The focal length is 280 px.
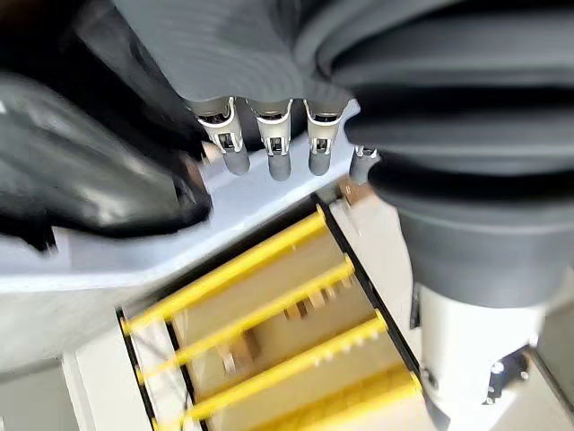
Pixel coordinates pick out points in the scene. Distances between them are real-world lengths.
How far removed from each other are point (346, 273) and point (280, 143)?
1.125 meters

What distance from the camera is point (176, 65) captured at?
90 mm

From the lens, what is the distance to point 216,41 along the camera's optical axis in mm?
81

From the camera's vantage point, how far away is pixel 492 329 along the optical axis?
0.091 m

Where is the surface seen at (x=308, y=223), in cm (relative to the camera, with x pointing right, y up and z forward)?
(6.9, 4.0, 131.7)

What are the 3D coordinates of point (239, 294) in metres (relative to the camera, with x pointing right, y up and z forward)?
(-0.300, -0.350, 1.572)

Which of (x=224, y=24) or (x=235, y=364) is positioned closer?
(x=224, y=24)

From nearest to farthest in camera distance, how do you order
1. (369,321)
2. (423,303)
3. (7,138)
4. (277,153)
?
1. (423,303)
2. (277,153)
3. (7,138)
4. (369,321)

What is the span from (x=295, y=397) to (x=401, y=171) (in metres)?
1.524

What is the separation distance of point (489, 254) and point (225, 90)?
0.097m

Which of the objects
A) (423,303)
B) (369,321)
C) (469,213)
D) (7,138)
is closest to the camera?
(469,213)

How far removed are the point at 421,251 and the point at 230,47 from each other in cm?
8.4

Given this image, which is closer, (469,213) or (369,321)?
(469,213)

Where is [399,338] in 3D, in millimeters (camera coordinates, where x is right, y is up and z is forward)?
(407, -411, 1079)

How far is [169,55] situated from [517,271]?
11.7 centimetres

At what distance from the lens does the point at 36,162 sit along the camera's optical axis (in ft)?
0.876

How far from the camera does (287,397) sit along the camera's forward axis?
137.6cm

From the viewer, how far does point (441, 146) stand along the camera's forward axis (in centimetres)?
6.3

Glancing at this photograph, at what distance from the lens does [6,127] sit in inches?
9.28

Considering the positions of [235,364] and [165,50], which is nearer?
[165,50]

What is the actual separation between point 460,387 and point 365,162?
0.382ft

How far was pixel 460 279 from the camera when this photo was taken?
0.274 ft

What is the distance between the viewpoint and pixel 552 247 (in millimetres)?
71
